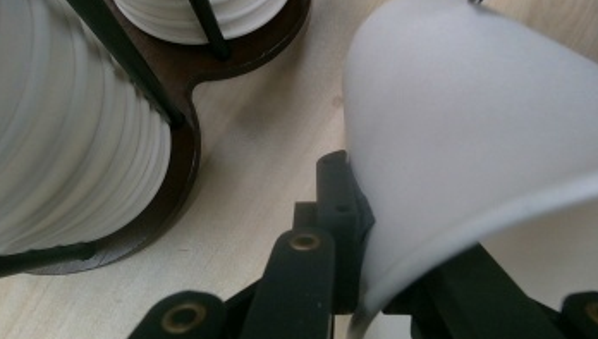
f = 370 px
Prompt: What's the z-distance of the spot at pixel (105, 61) from the camera? A rough figure will do.
Response: approximately 11 centimeters

Prompt: I'd like the distance from the camera to the spot at pixel (447, 233). A rough figure will do.
Response: approximately 6 centimeters

Prompt: Estimate the real-world distance between the spot at pixel (329, 138) and the cup located at (504, 124). A rough figure will do.
Response: approximately 12 centimeters

Prompt: I wonder if the spot at pixel (353, 257) is further away from the camera than the spot at pixel (329, 138).
Response: nope

Prompt: Figure out whether the spot at pixel (134, 12) or the cup located at (504, 124) is nearer the camera.
Response: the cup located at (504, 124)

Prompt: How far from the camera would you say the spot at pixel (237, 43) is? A rough figure will do.
Response: approximately 17 centimeters

Prompt: What's the camera's distance to the spot at pixel (291, 183)? A rough figure will do.
Response: approximately 18 centimeters

Prompt: Calculate the distance from the spot at pixel (134, 12) to the spot at pixel (105, 61). A rough figure will do.
Response: approximately 6 centimeters

